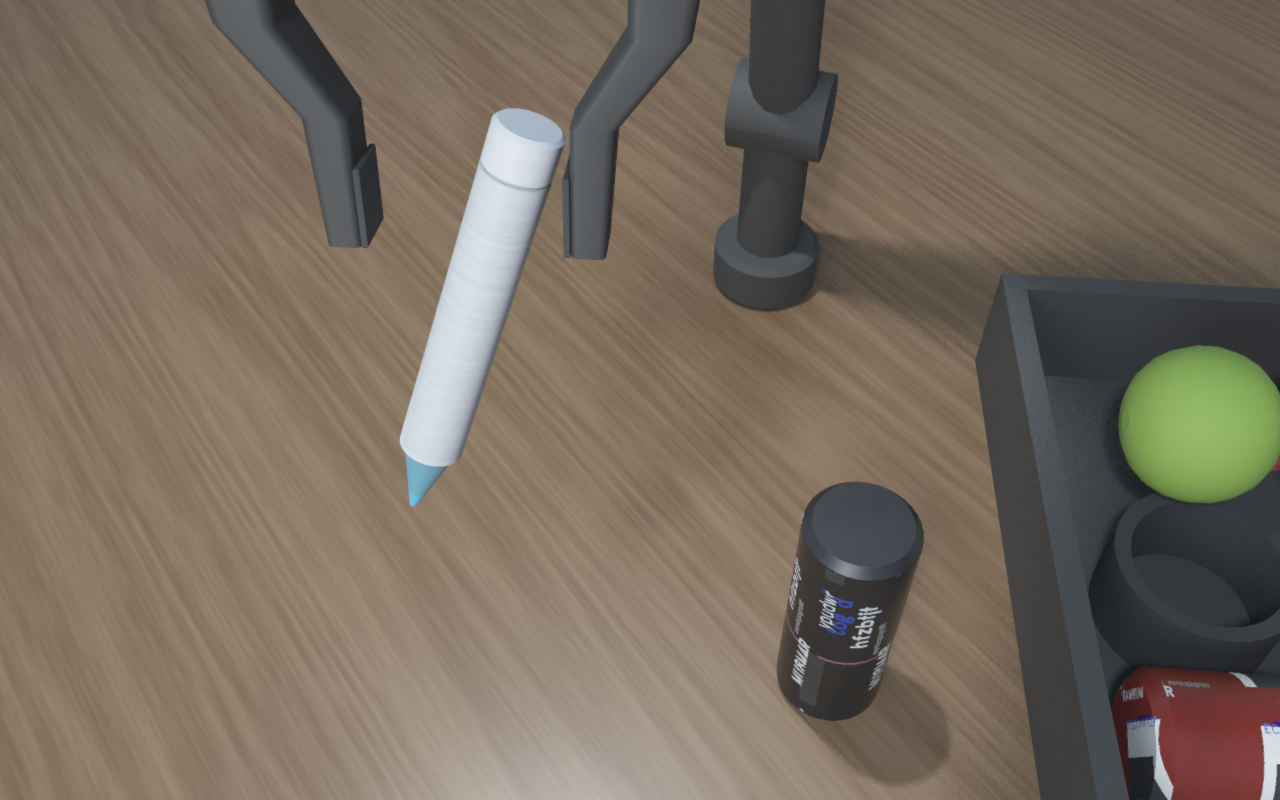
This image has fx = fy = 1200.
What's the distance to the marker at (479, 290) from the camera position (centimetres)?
27.1cm
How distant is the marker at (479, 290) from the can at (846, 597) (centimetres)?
29.8cm
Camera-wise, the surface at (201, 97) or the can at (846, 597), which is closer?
the can at (846, 597)
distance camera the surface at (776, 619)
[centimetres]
64.3cm
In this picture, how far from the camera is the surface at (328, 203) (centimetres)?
26.2cm
